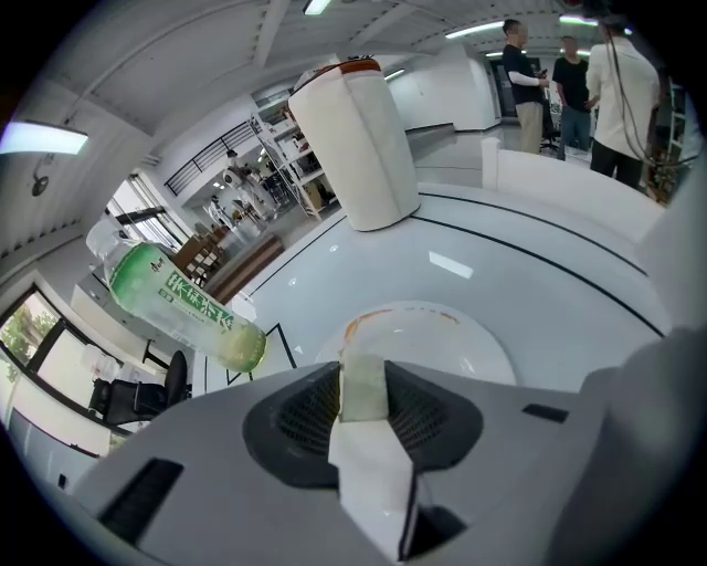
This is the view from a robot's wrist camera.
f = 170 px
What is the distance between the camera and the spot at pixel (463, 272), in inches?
~5.7 in
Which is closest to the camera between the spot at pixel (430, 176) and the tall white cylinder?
The tall white cylinder
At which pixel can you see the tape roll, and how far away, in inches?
I can't see the tape roll here.
